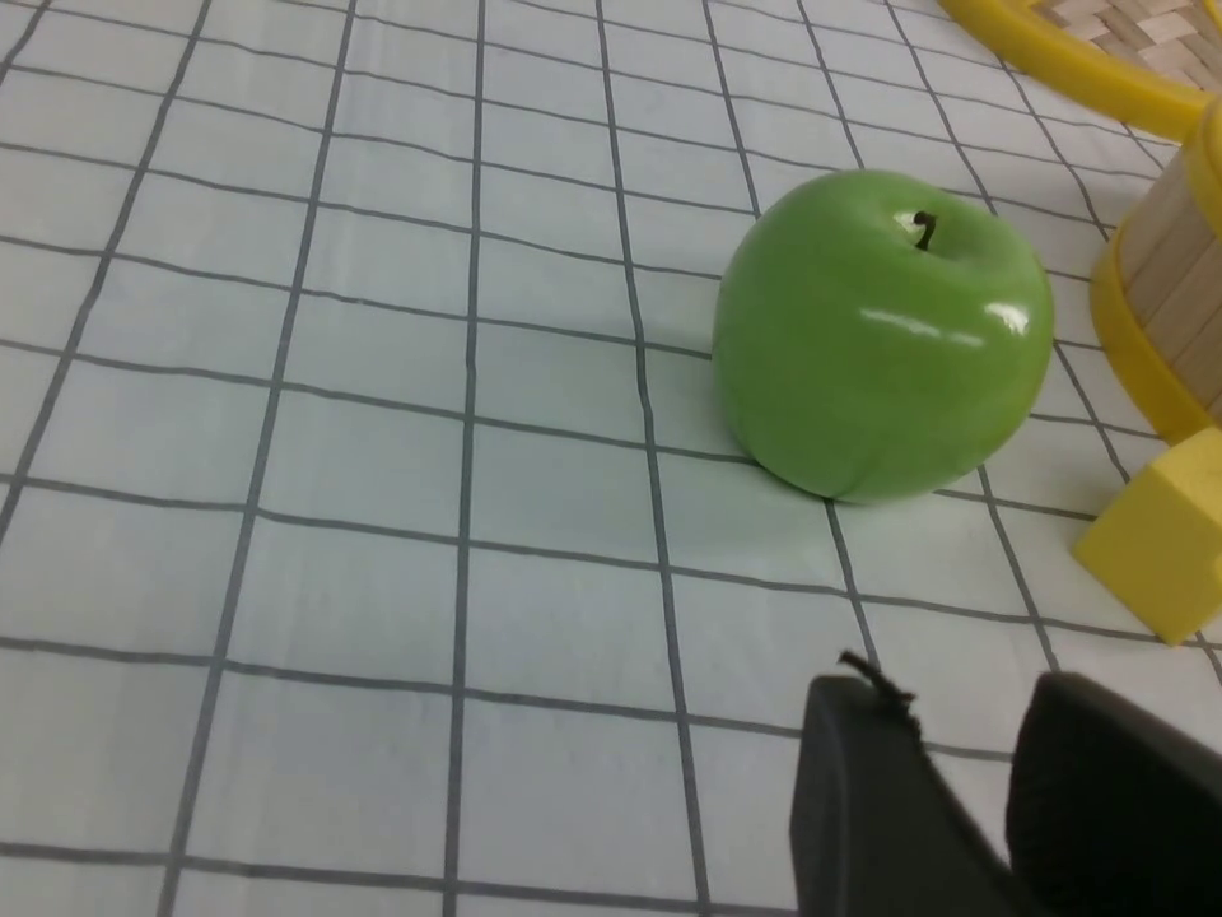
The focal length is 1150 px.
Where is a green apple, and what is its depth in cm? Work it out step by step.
Location: (884, 301)
Opposite edges: (725, 277), (1029, 407)
Size in the image = √((1029 − 725)² + (407 − 277)²) = 331 px
True size ≈ 7.7 cm
Depth = focal length × true size ÷ size in the image = 1150 × 7.7 ÷ 331 = 26.8 cm
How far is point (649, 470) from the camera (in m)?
0.290
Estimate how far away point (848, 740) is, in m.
0.100
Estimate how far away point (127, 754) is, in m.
0.210
